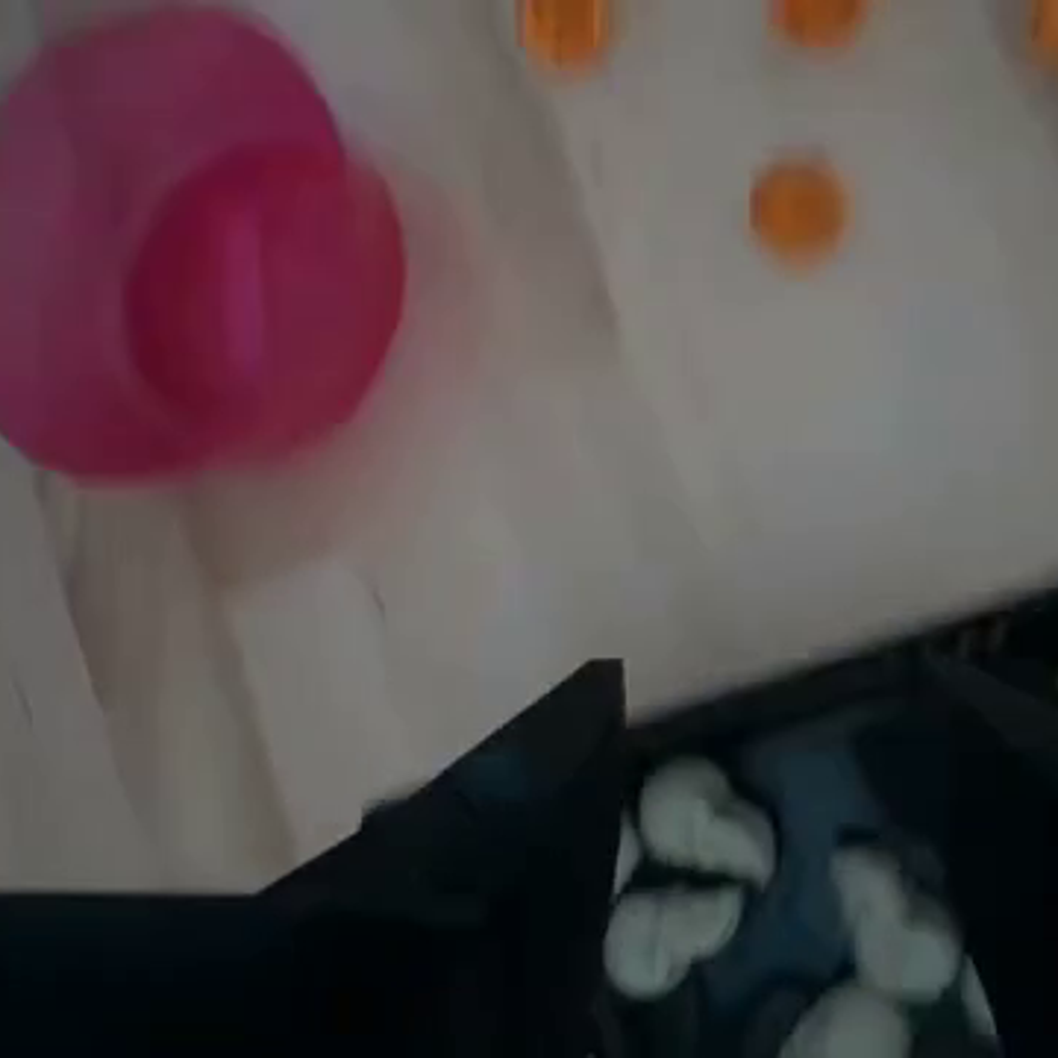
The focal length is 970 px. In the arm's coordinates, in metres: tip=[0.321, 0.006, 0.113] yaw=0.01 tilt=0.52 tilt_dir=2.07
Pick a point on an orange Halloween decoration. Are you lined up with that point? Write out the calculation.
Orange Halloween decoration: at (800, 207)
Where the gripper would land: (854, 661)
Gap right in the picture ~ -0.012 m
Gap up in the picture ~ 0.108 m
Picture right, in the arm's axes = (cos(yaw), sin(yaw)) = (cos(0.01), sin(0.01)) = (1.000, 0.010)
Picture up, in the arm's axes = (-sin(yaw), cos(yaw)) = (-0.010, 1.000)
Move = gap right * picture right + gap up * picture up = -0.012 * (1.000, 0.010) + 0.108 * (-0.010, 1.000) = (-0.013, 0.108) m
Goal = tip + move = (0.321, 0.006) + (-0.013, 0.108) = (0.308, 0.114) m
Length of the move = sqrt((-0.013)**2 + 0.108**2) = 0.109 m
Lined up (within 0.02 m)? 0.109 >= 0.02, so no
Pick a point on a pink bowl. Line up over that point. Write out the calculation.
Pink bowl: at (174, 251)
Where the gripper would land: (854, 661)
Gap right in the picture ~ -0.189 m
Gap up in the picture ~ 0.113 m
Picture right, in the arm's axes = (cos(yaw), sin(yaw)) = (cos(0.01), sin(0.01)) = (1.000, 0.010)
Picture up, in the arm's axes = (-sin(yaw), cos(yaw)) = (-0.010, 1.000)
Move = gap right * picture right + gap up * picture up = -0.189 * (1.000, 0.010) + 0.113 * (-0.010, 1.000) = (-0.190, 0.111) m
Goal = tip + move = (0.321, 0.006) + (-0.190, 0.111) = (0.131, 0.117) m
Length of the move = sqrt((-0.190)**2 + 0.111**2) = 0.220 m
Lined up before moving (within 0.02 m)? 0.220 >= 0.02, so no
